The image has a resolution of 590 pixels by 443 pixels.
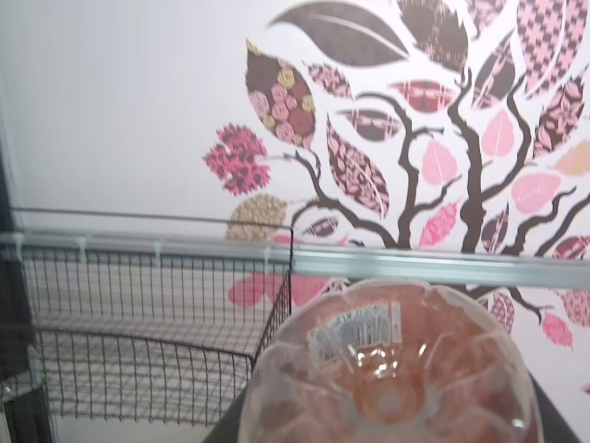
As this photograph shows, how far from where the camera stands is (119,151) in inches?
20.18

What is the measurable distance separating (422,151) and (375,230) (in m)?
0.121

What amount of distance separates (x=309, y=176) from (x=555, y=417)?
1.397 ft

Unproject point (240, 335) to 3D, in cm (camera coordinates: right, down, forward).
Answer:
(-7.0, 15.1, 59.4)

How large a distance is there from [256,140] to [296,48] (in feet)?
0.387

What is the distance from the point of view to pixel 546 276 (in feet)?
1.413

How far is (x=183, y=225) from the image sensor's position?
0.536 metres

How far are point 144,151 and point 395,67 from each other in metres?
0.326

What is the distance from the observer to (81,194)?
0.543 metres

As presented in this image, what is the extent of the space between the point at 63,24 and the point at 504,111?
0.523 metres

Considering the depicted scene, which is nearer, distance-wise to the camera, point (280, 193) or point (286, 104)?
point (286, 104)

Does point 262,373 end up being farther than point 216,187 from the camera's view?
No

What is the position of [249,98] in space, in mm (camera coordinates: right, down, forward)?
(-52, -142, 456)

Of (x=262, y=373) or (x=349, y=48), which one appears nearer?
(x=262, y=373)

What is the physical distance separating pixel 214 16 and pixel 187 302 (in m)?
0.363

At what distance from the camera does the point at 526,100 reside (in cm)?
38.5

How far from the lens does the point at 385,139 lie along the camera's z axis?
1.448ft

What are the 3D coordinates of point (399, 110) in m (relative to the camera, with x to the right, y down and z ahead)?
(0.128, -0.128, 0.424)

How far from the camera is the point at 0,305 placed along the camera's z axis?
1.944ft

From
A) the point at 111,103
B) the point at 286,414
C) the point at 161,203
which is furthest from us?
the point at 161,203

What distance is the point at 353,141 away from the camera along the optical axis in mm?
451

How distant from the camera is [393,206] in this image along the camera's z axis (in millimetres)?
474

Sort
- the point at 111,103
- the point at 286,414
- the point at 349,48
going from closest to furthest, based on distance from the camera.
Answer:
1. the point at 286,414
2. the point at 349,48
3. the point at 111,103
